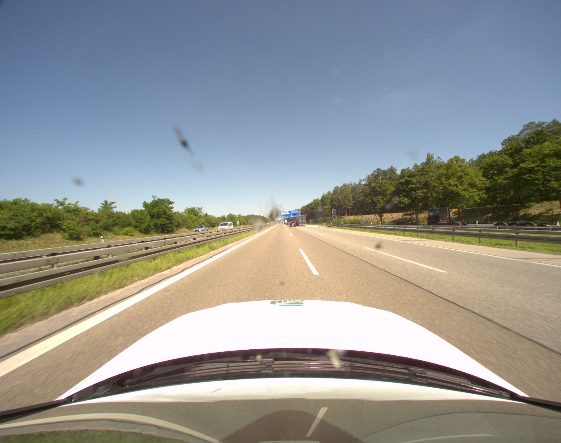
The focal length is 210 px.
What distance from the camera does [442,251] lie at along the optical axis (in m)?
9.79

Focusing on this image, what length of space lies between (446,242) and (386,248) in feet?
17.7

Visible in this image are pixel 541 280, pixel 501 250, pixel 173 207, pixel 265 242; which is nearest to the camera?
pixel 541 280

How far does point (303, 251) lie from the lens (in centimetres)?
1088

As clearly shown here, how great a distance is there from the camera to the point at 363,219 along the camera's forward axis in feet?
251

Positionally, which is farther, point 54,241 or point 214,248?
point 54,241

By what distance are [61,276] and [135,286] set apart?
1.32m

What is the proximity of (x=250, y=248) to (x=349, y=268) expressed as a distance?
23.0 ft

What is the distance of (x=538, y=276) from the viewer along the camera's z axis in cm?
537

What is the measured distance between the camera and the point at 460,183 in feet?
126

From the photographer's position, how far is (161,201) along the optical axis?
52432 millimetres

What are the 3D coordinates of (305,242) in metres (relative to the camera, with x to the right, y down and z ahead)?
(1.49, 1.60, 15.18)

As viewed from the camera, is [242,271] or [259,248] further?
[259,248]

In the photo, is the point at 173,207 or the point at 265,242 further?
the point at 173,207

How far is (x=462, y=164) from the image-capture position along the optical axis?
40.2m

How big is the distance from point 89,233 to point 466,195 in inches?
2520

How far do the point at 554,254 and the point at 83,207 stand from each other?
51997 millimetres

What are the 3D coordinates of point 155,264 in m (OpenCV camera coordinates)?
(-4.19, 1.41, 6.82)

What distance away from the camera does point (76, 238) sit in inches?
1255

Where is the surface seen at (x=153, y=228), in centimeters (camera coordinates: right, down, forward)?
(-3191, 205, 5122)

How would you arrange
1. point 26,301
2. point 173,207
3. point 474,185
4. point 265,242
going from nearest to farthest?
point 26,301, point 265,242, point 474,185, point 173,207

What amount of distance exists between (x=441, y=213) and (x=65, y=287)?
45800mm

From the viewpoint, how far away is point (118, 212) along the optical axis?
43009 mm
